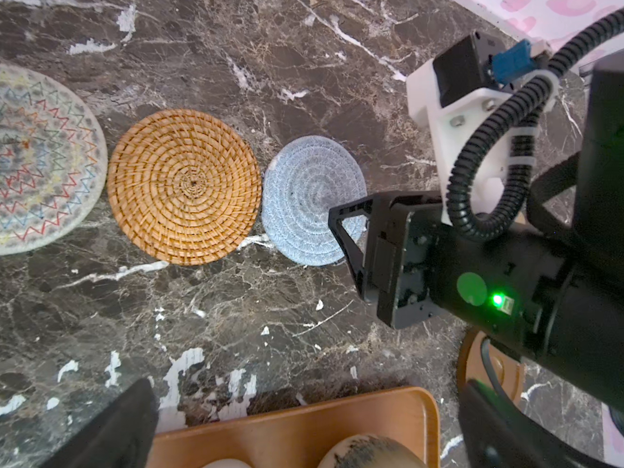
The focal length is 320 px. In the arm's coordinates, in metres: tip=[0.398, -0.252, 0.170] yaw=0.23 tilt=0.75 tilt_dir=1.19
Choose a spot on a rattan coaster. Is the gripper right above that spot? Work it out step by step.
Rattan coaster: at (185, 190)
Where the gripper would land: (198, 317)
Offset right in the image ≈ -0.013 m
Offset up in the image ≈ 0.086 m
Image right, in the arm's axes = (cos(yaw), sin(yaw)) = (cos(0.23), sin(0.23)) = (0.974, 0.228)
Image up, in the arm's axes = (-sin(yaw), cos(yaw)) = (-0.228, 0.974)
Move = offset right · image right + offset up · image up = -0.013 · (0.974, 0.228) + 0.086 · (-0.228, 0.974) = (-0.032, 0.081) m
New position = tip + move = (0.398, -0.252) + (-0.032, 0.081) = (0.366, -0.171) m
Distance to move = √((-0.032)² + 0.081²) = 0.087 m
Lined up (within 0.02 m)? 0.087 ≥ 0.02, so no
